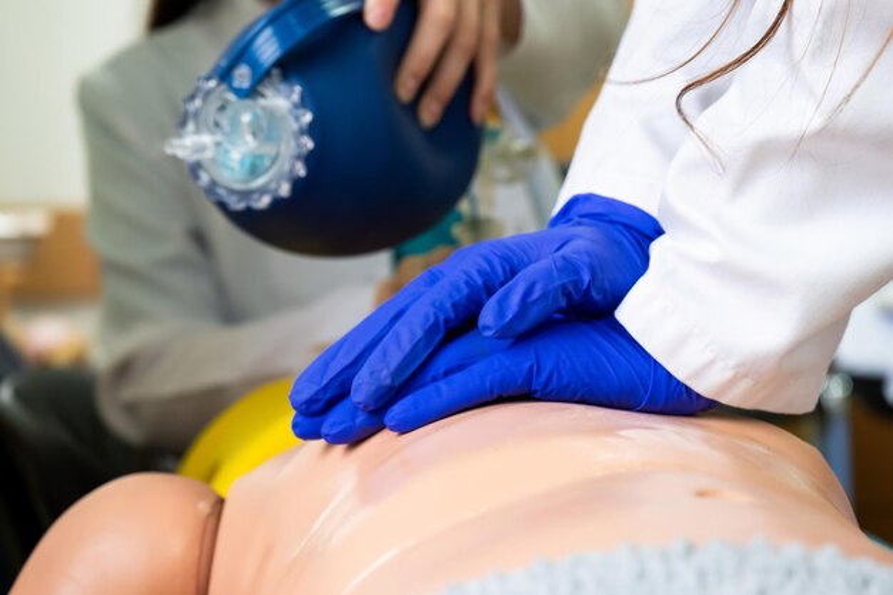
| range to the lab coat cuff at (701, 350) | 0.846 meters |
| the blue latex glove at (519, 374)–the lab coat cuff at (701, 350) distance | 0.088 meters |
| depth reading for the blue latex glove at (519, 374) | 0.829 meters |
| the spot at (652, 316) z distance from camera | 0.852 meters |
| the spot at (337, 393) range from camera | 0.861 meters |
